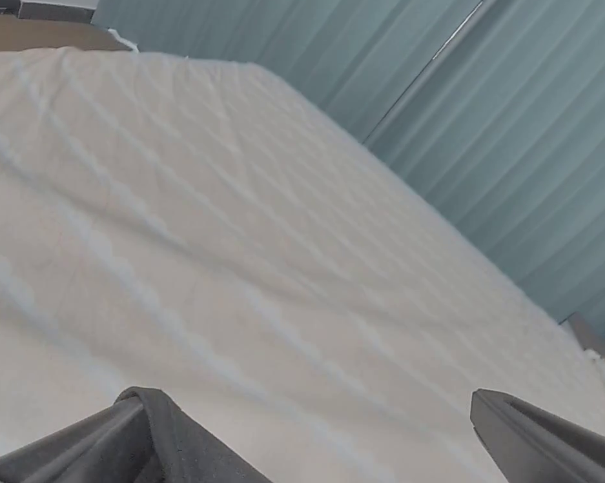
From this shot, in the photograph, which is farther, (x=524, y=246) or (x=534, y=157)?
(x=524, y=246)

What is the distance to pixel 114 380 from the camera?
0.19 m

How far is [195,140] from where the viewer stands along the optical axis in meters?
0.47

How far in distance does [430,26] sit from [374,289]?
3.712ft

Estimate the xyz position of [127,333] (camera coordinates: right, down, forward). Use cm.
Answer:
(-12.6, 6.6, 22.1)

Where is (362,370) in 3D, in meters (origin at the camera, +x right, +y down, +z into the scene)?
(0.062, 0.135, 0.333)

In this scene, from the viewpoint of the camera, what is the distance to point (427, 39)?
109.4 cm

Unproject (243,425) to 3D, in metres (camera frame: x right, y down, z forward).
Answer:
(-0.043, 0.133, 0.223)

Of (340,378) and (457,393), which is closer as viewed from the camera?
(340,378)

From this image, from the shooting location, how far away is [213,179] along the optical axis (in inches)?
16.62

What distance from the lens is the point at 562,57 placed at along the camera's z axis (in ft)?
3.05

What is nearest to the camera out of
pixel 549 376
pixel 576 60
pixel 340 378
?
pixel 340 378

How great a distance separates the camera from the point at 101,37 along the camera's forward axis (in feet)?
4.96

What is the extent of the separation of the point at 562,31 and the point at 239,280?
55.71 inches

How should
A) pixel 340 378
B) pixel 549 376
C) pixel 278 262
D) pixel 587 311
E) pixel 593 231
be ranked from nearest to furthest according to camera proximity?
pixel 340 378
pixel 278 262
pixel 549 376
pixel 593 231
pixel 587 311

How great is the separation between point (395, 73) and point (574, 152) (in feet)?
2.55

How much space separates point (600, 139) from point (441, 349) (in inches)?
48.19

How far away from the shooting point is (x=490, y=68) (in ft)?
3.45

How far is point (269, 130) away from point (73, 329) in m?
0.55

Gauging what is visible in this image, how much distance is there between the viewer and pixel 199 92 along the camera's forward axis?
593 millimetres

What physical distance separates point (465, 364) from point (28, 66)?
75.3 centimetres

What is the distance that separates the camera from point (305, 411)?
0.26 m
